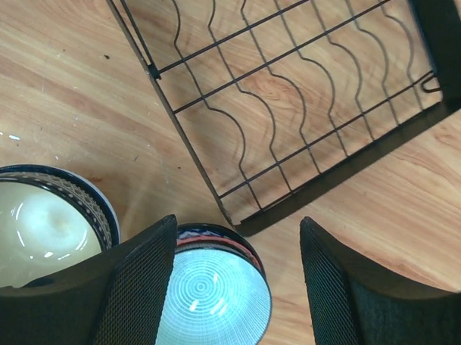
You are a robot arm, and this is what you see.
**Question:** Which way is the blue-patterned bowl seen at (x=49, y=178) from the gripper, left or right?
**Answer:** Left

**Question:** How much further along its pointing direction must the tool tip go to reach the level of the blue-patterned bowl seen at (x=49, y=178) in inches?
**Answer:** 2.3 in

